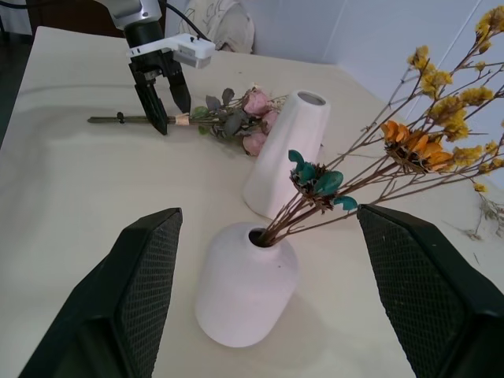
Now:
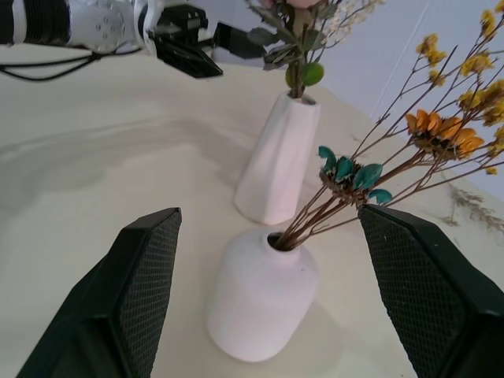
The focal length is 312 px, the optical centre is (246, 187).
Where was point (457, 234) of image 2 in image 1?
[478, 249]
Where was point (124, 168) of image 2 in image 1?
[144, 157]
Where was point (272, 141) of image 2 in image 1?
[279, 139]
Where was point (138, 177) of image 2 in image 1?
[156, 166]
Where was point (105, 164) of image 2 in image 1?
[127, 152]
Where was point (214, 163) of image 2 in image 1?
[230, 156]
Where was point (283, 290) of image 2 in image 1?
[258, 284]
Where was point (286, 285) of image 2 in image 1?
[261, 279]
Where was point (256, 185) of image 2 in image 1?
[262, 181]
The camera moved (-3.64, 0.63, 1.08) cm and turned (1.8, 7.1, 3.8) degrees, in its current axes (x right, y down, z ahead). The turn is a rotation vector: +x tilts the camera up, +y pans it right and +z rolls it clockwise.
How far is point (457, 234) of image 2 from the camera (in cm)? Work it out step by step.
Match in image 1: (478, 249)
Lens distortion: small
With the camera's turn undone = (478, 249) rotated by (-1.8, -7.1, -3.8) degrees = (427, 241)
Parallax in x = 427 - 457 = -30 px
Pixels from centre = 427 - 246 = 181 px
Depth = (focal length * move right - pixels from centre * move ahead) / parallax = (312 * (-3.64) - 181 * 1.08) / (-30) = (-1135.68 - 195.48) / (-30) = -1331.16 / (-30) = 44.4 cm
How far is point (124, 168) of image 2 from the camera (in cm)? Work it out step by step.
Match in image 1: (144, 157)
Lens distortion: small
With the camera's turn undone = (144, 157) rotated by (-1.8, -7.1, -3.8) degrees = (98, 174)
Parallax in x = 98 - 124 = -26 px
Pixels from centre = 98 - 246 = -148 px
Depth = (focal length * move right - pixels from centre * move ahead) / parallax = (312 * (-3.64) - (-148) * 1.08) / (-26) = (-1135.68 - (-159.84)) / (-26) = -975.84 / (-26) = 37.5 cm
